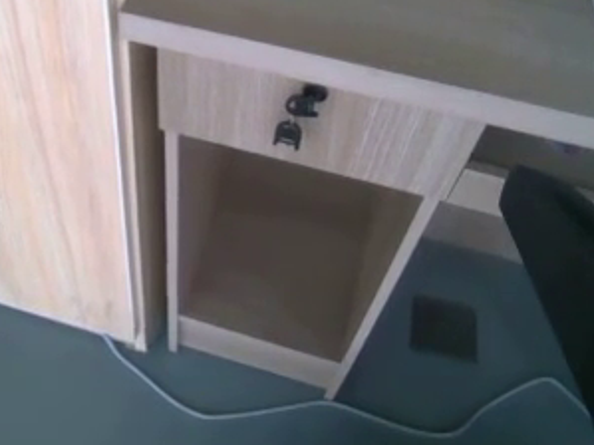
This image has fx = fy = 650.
the surface at (235, 304) distance from viewpoint (centimeters) = 106
the surface at (148, 326) z-depth (centimeters) = 103
the surface at (167, 302) range from camera (centimeters) = 108
farthest of the surface at (541, 159) and the surface at (300, 267) = surface at (300, 267)
est. distance the surface at (148, 326) to the surface at (541, 159) (centimeters) = 64
farther from lens, the surface at (308, 90) or the surface at (473, 380) = surface at (473, 380)
